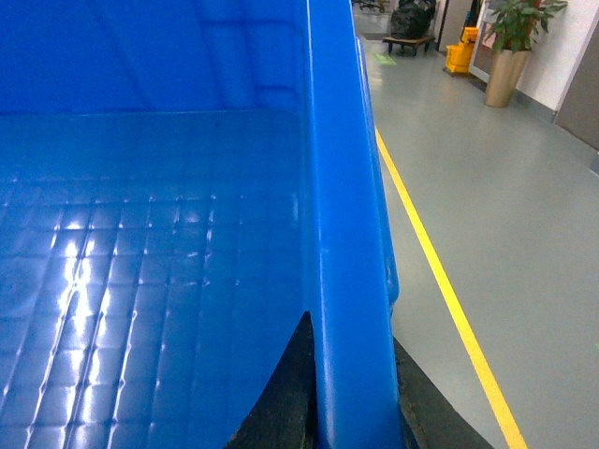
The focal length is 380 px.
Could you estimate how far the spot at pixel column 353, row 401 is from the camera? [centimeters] About 6.9 centimeters.
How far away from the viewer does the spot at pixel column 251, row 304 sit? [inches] It's 9.3 inches away.
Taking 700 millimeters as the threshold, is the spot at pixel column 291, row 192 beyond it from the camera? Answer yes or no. No
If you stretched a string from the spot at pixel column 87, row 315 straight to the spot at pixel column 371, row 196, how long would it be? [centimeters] Looks like 22.1 centimeters.
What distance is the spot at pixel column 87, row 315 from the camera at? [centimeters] Depth: 23.7 centimeters.
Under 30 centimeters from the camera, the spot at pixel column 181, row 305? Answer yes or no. Yes
